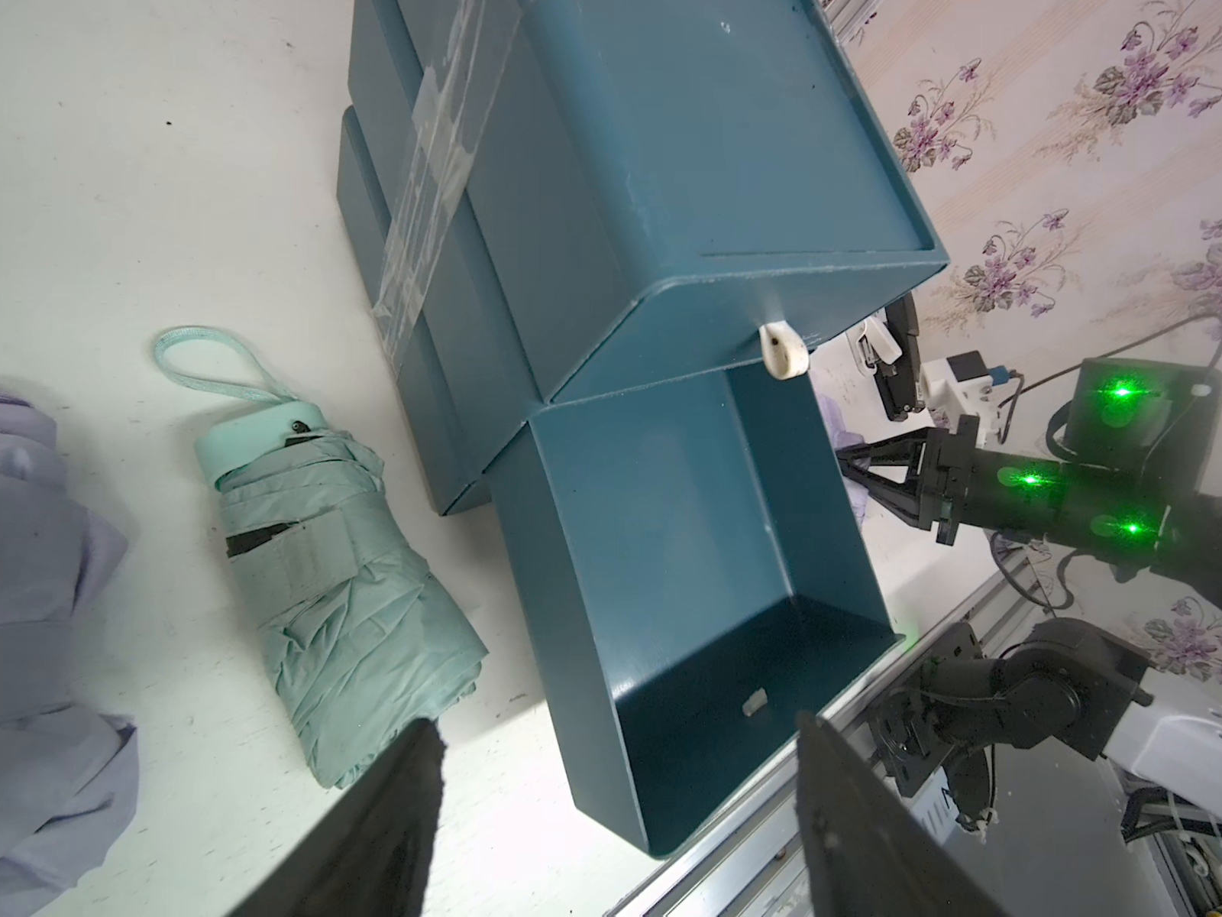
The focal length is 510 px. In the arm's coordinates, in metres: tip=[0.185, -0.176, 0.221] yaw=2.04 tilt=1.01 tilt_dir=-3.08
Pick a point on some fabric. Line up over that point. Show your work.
Fabric: pixel (20, 769)
Where the gripper would land: (402, 716)
Gap right in the picture ≈ -0.123 m
Gap up in the picture ≈ -0.012 m
Picture right, in the arm's axes = (cos(yaw), sin(yaw)) = (cos(2.04), sin(2.04)) = (-0.452, 0.892)
Picture up, in the arm's axes = (-sin(yaw), cos(yaw)) = (-0.892, -0.452)
Move = gap right × picture right + gap up × picture up = -0.123 × (-0.452, 0.892) + (-0.012) × (-0.892, -0.452) = (0.066, -0.104) m
Goal = tip + move = (0.185, -0.176) + (0.066, -0.104) = (0.251, -0.280) m
Length of the move = √(0.066² + (-0.104)²) = 0.123 m
Lined up before moving (within 0.02 m)? 0.123 ≥ 0.02, so no
